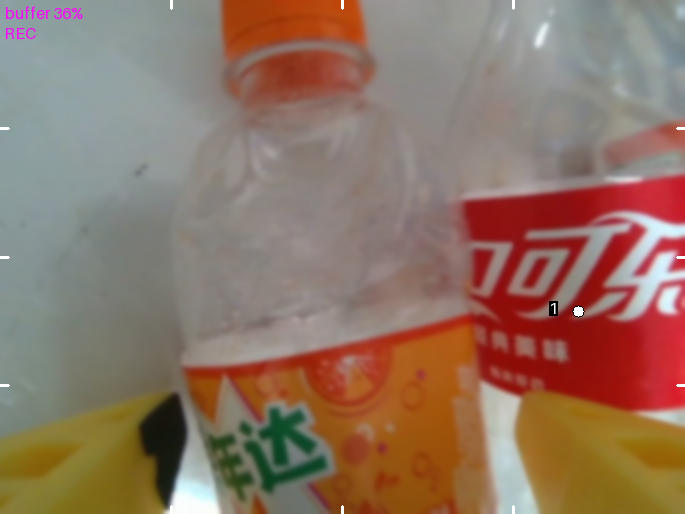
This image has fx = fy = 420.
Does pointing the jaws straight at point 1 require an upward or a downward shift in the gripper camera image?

Up, in the image.

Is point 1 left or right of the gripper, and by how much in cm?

Roughly 4.5 centimeters right.

